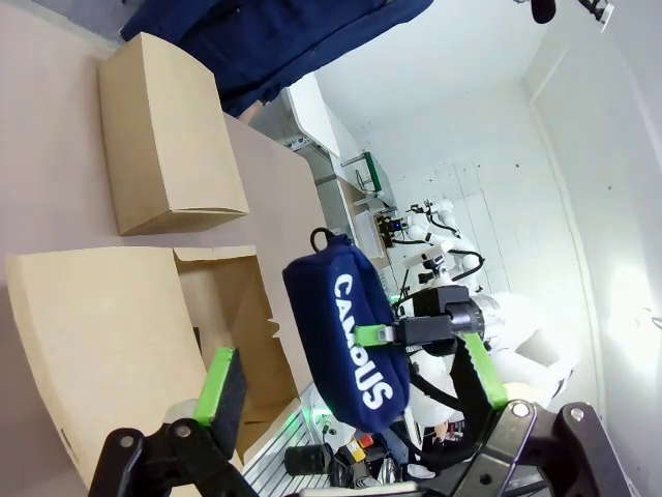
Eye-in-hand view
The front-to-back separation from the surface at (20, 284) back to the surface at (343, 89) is 279.3 cm.
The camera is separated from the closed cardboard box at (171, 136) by 38.9 cm.
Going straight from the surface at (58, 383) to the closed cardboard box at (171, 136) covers 30.4 cm.
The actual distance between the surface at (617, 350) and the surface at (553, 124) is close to 228.7 cm.
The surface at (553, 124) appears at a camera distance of 305.9 cm.
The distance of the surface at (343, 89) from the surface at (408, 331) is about 295.4 cm.
